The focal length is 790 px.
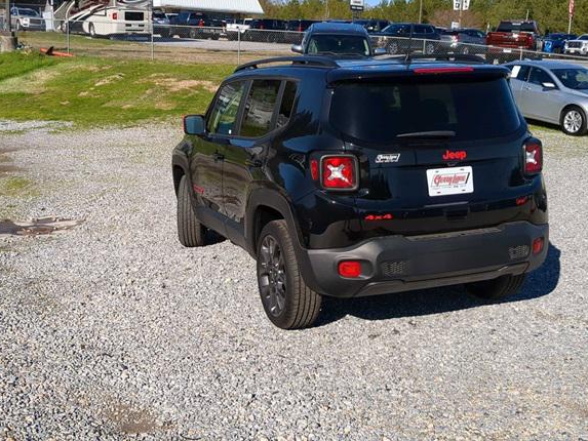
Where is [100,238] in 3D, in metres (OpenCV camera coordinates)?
(-1.93, 0.18, 7.85)

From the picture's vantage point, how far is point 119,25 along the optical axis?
43.0 metres

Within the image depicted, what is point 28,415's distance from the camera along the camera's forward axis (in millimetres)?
4104

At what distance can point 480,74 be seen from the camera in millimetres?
5090

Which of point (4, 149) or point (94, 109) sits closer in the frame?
point (4, 149)

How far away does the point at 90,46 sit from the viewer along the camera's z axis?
36650 millimetres

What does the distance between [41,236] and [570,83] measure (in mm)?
12969

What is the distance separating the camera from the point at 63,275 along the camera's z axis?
661 centimetres

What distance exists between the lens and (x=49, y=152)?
1365cm

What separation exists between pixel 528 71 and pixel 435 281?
47.1 ft

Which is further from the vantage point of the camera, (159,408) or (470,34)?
(470,34)

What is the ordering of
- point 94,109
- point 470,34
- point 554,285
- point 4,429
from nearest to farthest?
point 4,429, point 554,285, point 94,109, point 470,34

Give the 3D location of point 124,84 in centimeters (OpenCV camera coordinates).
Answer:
(-503, -404, 2338)

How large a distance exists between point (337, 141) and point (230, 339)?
1.52 meters

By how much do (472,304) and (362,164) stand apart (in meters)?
1.81

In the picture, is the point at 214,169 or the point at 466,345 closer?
the point at 466,345

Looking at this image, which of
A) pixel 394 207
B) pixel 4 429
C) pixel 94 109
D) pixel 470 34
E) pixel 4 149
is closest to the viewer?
pixel 4 429

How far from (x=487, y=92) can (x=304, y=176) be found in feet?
4.49

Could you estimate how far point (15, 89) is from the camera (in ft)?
79.5

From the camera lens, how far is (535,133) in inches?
668

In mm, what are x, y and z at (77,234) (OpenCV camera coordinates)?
(-2198, 140, 8015)

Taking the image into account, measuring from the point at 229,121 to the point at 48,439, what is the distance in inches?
124

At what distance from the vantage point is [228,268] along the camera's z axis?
678 cm
